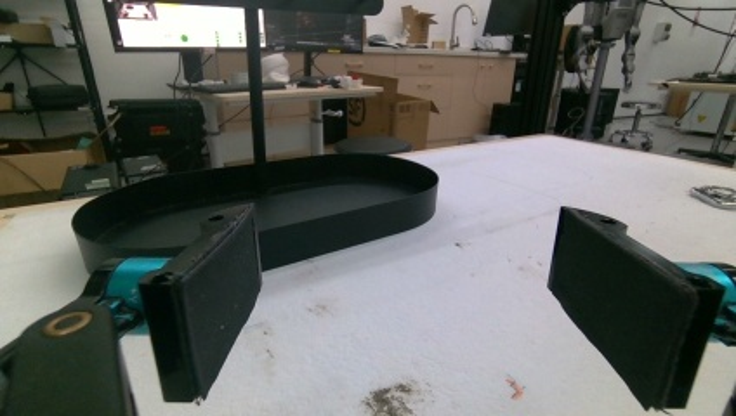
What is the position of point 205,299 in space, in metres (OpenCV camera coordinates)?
(-0.030, 0.017, 0.070)

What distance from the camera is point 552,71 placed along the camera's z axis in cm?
139.8

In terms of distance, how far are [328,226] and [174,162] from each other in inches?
103.81

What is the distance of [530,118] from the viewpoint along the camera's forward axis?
1461 mm

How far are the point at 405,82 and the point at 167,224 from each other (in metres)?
2.762

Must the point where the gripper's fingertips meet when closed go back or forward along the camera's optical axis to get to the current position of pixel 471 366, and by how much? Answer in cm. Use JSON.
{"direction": "forward", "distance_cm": 6.6}

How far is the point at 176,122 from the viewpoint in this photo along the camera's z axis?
8.119 ft

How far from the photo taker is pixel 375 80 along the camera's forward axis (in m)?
2.301

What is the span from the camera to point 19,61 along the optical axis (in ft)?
7.748

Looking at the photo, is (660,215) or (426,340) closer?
(426,340)

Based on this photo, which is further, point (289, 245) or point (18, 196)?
point (18, 196)

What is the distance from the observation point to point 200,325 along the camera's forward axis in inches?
2.68

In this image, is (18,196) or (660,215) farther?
(18,196)

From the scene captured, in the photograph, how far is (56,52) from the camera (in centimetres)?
242.2

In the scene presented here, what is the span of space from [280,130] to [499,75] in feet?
7.360

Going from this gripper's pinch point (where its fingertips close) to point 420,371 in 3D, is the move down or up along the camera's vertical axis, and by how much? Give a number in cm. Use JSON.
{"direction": "down", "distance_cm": 6.9}

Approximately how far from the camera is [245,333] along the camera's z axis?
0.198 m

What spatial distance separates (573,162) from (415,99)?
6.230 feet

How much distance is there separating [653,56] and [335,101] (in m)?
3.355

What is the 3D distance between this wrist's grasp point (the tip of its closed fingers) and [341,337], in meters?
0.106

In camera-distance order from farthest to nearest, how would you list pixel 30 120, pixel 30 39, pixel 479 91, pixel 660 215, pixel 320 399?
pixel 479 91, pixel 30 120, pixel 30 39, pixel 660 215, pixel 320 399

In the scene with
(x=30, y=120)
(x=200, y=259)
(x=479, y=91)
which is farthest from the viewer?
(x=479, y=91)

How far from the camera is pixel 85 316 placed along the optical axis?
2.41 inches

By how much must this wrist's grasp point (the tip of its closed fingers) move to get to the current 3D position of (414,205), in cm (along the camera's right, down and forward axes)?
(2.8, -1.0, 19.5)

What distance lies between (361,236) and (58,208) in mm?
303

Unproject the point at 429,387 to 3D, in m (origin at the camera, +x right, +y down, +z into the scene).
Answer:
(0.027, 0.080, 0.167)

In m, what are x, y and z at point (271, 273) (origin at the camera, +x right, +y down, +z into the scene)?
(-0.065, 0.044, 0.253)
